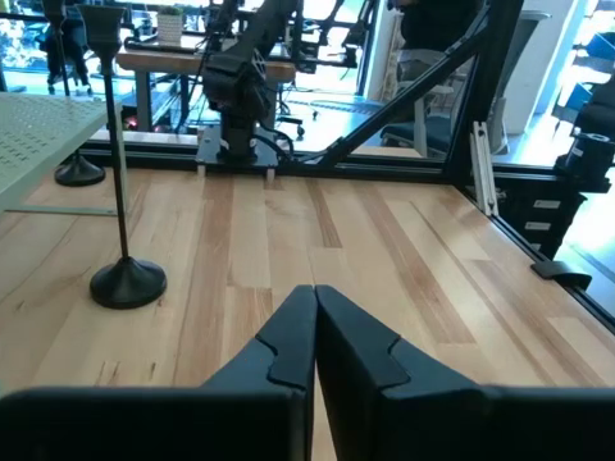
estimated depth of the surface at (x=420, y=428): 46 millimeters
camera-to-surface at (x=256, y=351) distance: 69 millimeters
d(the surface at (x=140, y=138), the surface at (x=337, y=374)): 779 millimeters
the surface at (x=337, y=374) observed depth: 81 millimeters
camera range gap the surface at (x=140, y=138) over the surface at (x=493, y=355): 387 millimeters
